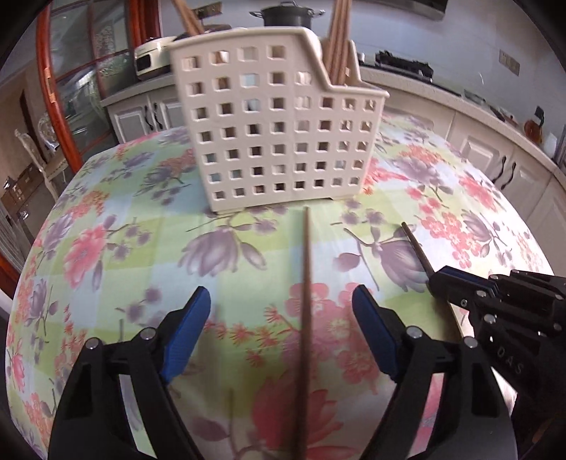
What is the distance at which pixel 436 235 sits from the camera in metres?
0.176

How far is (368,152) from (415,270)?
0.346ft

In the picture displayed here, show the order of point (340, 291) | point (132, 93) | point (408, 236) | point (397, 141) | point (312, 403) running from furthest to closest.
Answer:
point (132, 93) > point (397, 141) > point (408, 236) > point (340, 291) > point (312, 403)

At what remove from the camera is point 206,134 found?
135mm

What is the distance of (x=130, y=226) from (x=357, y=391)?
246 mm

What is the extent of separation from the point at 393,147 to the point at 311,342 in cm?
30.9

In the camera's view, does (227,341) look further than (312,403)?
Yes

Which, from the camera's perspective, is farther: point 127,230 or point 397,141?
point 397,141

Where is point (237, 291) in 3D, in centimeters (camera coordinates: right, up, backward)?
(-3.1, -4.1, -14.6)

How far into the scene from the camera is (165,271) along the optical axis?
15.6 centimetres

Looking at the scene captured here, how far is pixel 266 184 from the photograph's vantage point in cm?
17.7

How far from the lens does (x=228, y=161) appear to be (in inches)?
6.07

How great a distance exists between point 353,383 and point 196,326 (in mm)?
96

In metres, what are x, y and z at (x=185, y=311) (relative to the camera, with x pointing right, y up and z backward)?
(-0.043, -0.035, -0.085)

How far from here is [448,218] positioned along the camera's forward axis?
7.56 inches

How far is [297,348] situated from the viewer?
0.120 m

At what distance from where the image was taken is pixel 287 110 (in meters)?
0.130

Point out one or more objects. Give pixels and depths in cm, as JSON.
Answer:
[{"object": "basket", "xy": [279, 130], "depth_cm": 14.3}, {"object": "desk", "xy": [105, 268], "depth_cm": 15.5}]
